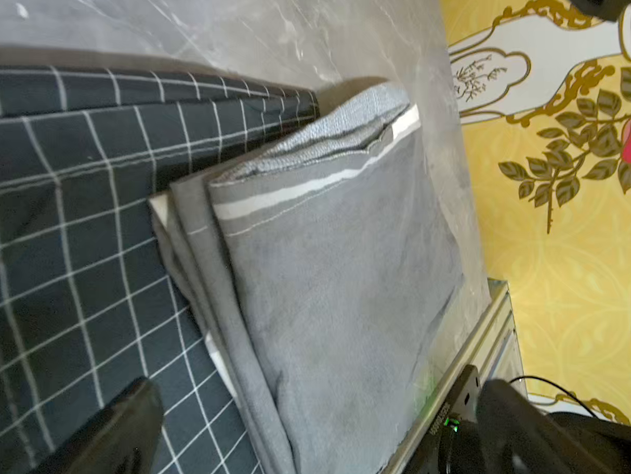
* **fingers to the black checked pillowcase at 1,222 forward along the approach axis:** 26 mm
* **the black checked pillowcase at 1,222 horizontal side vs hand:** Left
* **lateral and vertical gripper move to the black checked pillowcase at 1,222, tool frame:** 91 mm left, 37 mm up
